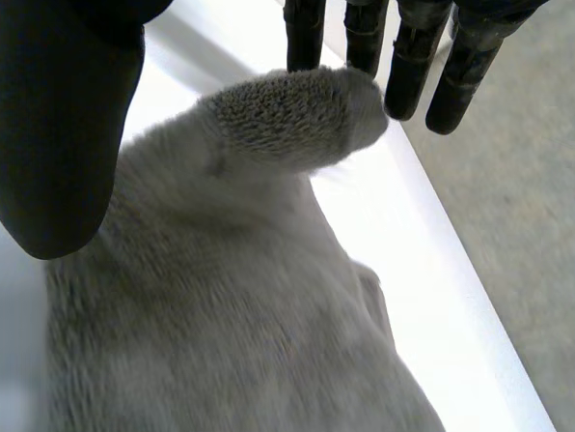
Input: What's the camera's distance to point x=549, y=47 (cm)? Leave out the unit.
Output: 64.8
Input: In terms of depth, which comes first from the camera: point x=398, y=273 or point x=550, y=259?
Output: point x=398, y=273
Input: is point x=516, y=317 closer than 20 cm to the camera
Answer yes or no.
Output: No.
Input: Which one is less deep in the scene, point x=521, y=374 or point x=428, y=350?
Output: point x=428, y=350
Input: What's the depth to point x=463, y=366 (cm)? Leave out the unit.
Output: 39.3
